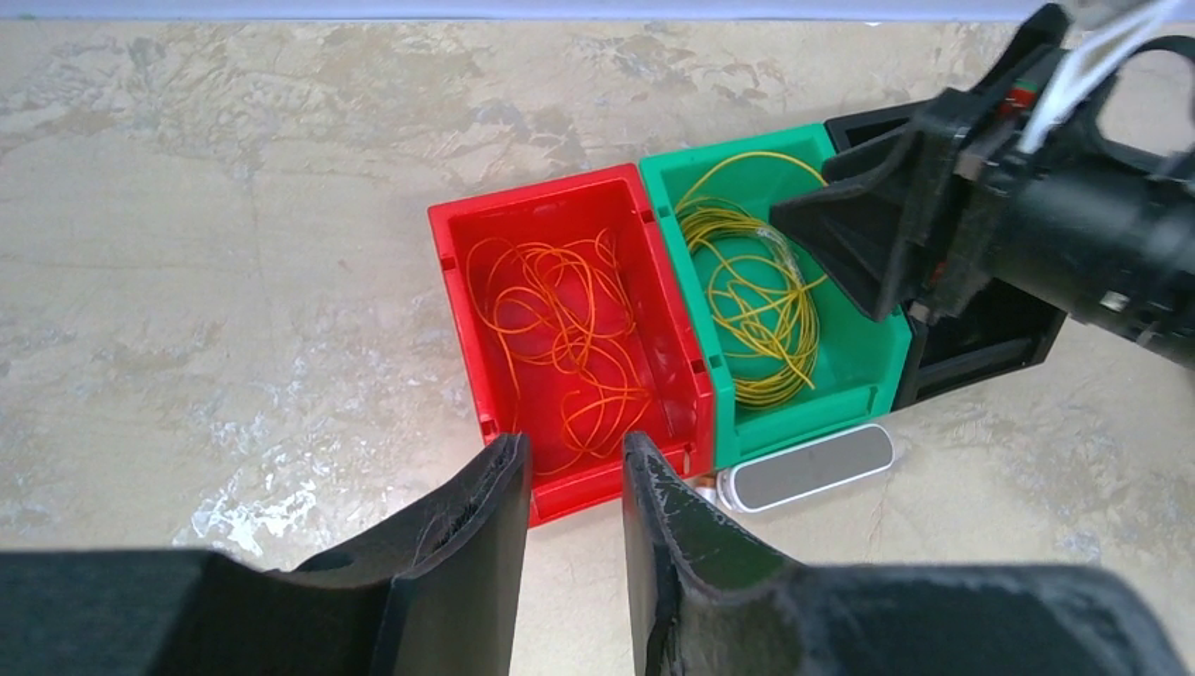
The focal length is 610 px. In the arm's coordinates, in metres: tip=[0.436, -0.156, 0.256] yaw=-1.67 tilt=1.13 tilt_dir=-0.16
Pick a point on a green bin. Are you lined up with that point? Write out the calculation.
Green bin: pixel (757, 182)
Where the gripper would land, going straight down: (550, 489)
Error right in the image: about 0.131 m
Error up in the image: about 0.198 m
Image right, in the arm's axes = (cos(yaw), sin(yaw)) = (cos(-1.67), sin(-1.67)) = (-0.099, -0.995)
Image up, in the arm's axes = (-sin(yaw), cos(yaw)) = (0.995, -0.099)
Move = error right * image right + error up * image up = 0.131 * (-0.099, -0.995) + 0.198 * (0.995, -0.099) = (0.184, -0.150) m
Target = tip + move = (0.436, -0.156) + (0.184, -0.150) = (0.620, -0.306) m
Length of the move = sqrt(0.184^2 + (-0.150)^2) = 0.237 m
Lined up (within 0.02 m)? 0.237 >= 0.02, so no
